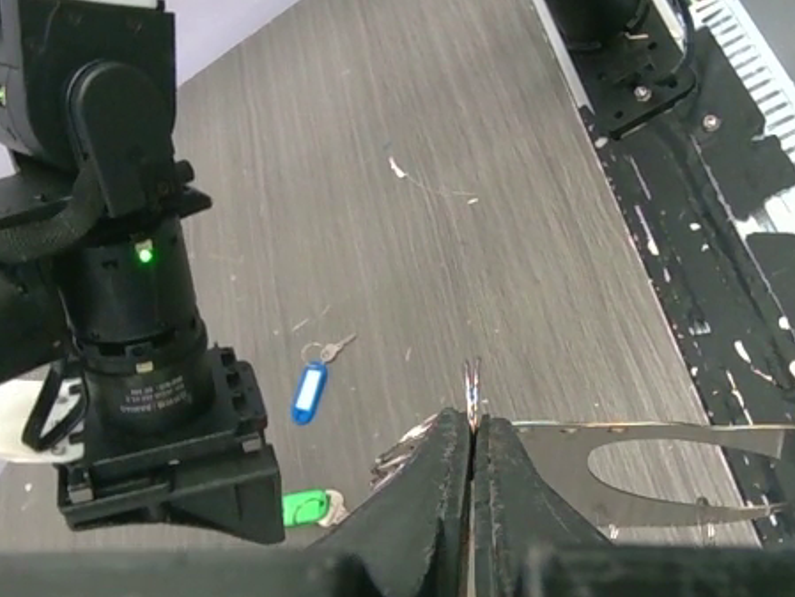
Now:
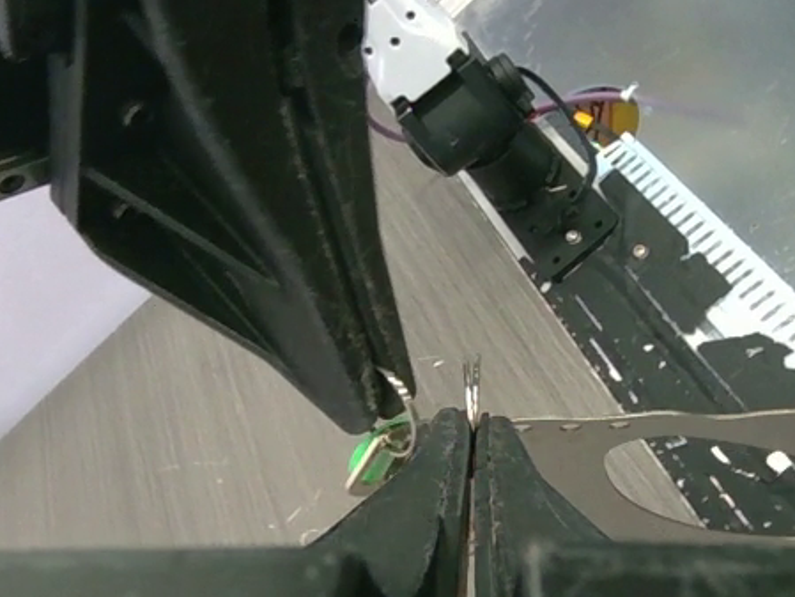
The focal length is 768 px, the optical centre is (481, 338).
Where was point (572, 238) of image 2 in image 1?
[641, 94]
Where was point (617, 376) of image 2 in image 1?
[654, 250]
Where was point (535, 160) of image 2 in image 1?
[620, 0]
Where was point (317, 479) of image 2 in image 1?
[328, 294]
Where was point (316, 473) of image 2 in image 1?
[328, 289]
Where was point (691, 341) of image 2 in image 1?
[741, 228]
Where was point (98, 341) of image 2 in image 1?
hidden
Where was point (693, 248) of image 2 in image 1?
[768, 130]
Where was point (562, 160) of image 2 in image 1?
[649, 5]
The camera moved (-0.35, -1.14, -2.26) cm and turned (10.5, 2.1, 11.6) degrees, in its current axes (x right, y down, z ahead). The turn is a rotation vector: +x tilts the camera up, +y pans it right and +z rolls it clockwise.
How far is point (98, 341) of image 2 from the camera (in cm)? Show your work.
Match in image 1: hidden, so can't triangulate
Estimated depth ≈ 89.8 cm
